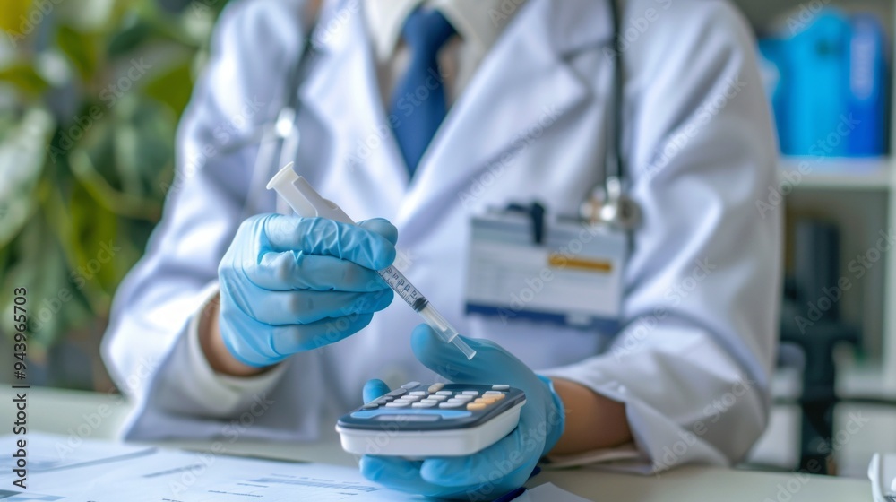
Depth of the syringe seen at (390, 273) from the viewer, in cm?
66 centimetres
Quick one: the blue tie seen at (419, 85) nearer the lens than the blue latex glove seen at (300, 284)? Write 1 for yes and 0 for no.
0
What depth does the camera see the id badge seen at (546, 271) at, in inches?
34 inches
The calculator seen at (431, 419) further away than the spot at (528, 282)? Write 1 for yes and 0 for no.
0
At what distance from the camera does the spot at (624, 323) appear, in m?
0.87 metres
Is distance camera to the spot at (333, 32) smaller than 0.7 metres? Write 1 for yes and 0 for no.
0
